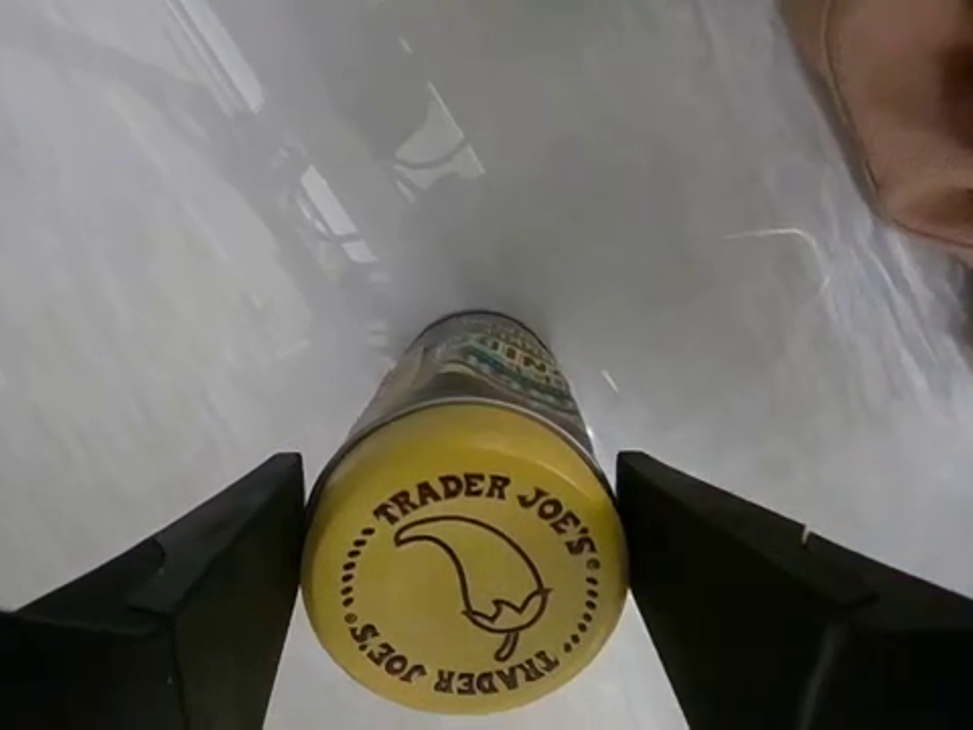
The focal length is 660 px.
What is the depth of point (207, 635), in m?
0.065
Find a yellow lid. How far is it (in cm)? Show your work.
Pixel: (465, 564)
Opposite edges: (305, 558), (623, 558)
Size in the image = 623 − 305 = 318 px
Actual size ≈ 4.6 cm
Depth = focal length × actual size ÷ size in the image = 660 × 4.6 ÷ 318 = 9.5 cm
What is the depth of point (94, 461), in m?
0.232
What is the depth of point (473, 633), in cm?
9.7
